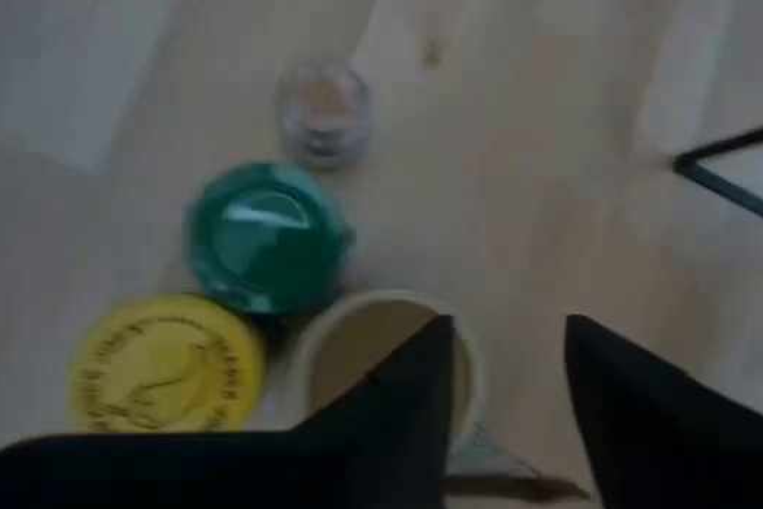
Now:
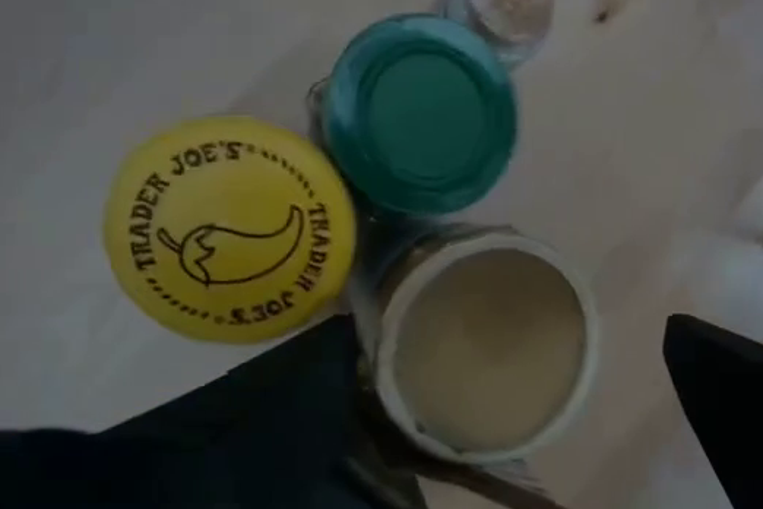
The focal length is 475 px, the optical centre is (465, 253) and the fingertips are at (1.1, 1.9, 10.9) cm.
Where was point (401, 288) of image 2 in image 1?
[295, 369]
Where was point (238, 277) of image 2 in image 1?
[178, 413]
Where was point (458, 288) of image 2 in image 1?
[345, 348]
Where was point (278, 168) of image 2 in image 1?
[174, 326]
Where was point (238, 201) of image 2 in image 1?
[155, 361]
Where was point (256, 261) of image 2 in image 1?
[186, 396]
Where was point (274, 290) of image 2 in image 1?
[207, 409]
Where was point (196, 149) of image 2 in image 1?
[110, 340]
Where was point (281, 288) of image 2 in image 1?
[212, 406]
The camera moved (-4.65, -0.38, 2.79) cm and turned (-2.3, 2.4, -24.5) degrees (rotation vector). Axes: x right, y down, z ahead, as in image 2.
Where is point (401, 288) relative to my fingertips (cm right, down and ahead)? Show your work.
Match in image 1: (295, 369)
Lens distortion: small
Corrected for the turn = (295, 369) rotated by (2.3, -2.4, 24.5) degrees = (244, 266)
Disparity in x = 244 - 401 = -157 px
Pixels from centre = 244 - 465 = -221 px
Depth = (focal length * move right - pixels from centre * move ahead) / disparity = (475 * (-4.65) - (-221) * 2.79) / (-157) = (-2208.75 - (-616.59)) / (-157) = -1592.16 / (-157) = 10.1 cm
Right of the camera = (x - centre x) * depth / focal length = (401 - 465) * 10.1 / 475 = -1.4 cm
Down from the camera = (y - centre y) * depth / focal length = (288 - 253) * 10.1 / 475 = 0.7 cm
Offset = (right, down, depth) - fingertips = (-1.4, 0.7, 10.1) - (1.1, 1.9, 10.9) = (-2.5, -1.2, -0.8) cm
Between the fingers? maybe
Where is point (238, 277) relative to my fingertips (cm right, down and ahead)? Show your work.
Match in image 1: (178, 413)
Lens distortion: small
Corrected for the turn = (178, 413) rotated by (2.3, -2.4, 24.5) degrees = (115, 257)
Disparity in x = 115 - 238 = -123 px
Pixels from centre = 115 - 465 = -350 px
Depth = (focal length * move right - pixels from centre * move ahead) / disparity = (475 * (-4.65) - (-350) * 2.79) / (-123) = (-2208.75 - (-976.5)) / (-123) = -1232.25 / (-123) = 10.0 cm
Right of the camera = (x - centre x) * depth / focal length = (238 - 465) * 10.0 / 475 = -4.8 cm
Down from the camera = (y - centre y) * depth / focal length = (277 - 253) * 10.0 / 475 = 0.5 cm
Offset = (right, down, depth) - fingertips = (-4.8, 0.5, 10.0) - (1.1, 1.9, 10.9) = (-5.9, -1.4, -0.9) cm
Between the fingers? no
